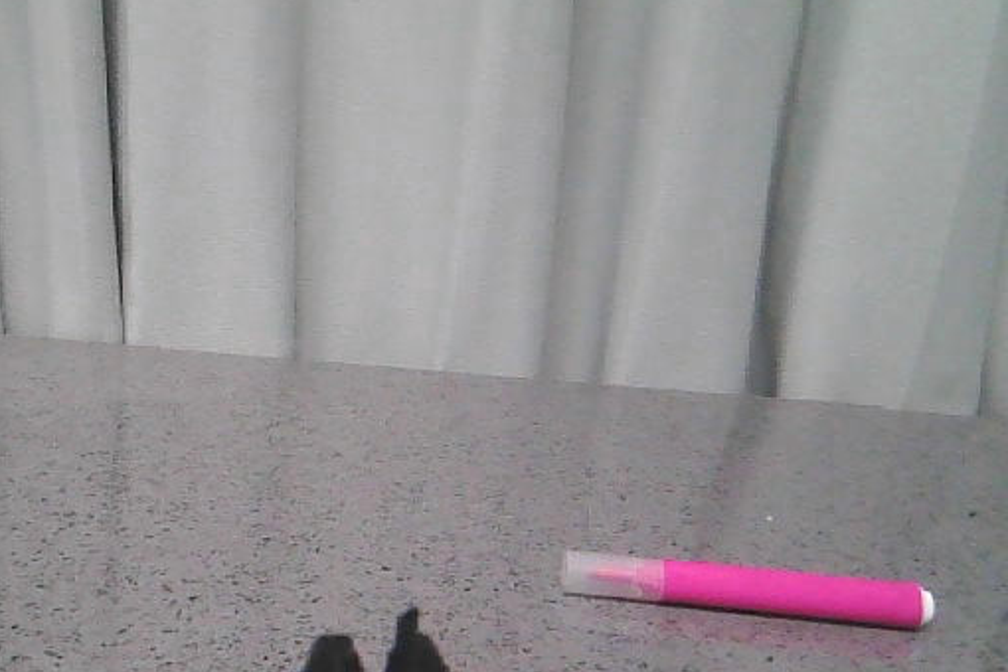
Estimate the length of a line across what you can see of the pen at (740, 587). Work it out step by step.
Physical span ≈ 13.1 cm
Endpoints: (564, 568), (933, 608)
Span in pixels = sqrt((933 - 564)^2 + (608 - 568)^2) = 371 px
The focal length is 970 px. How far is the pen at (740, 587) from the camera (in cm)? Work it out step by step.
Distance from the camera = focal length * physical span / span in pixels = 970 * 13.1 / 371 = 34.3 cm
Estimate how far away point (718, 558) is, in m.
0.398
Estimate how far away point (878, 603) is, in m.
0.350
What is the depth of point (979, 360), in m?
0.636
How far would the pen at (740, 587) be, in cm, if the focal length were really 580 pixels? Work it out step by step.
Distance from the camera = focal length * physical span / span in pixels = 580 * 13.1 / 371 = 20.5 cm
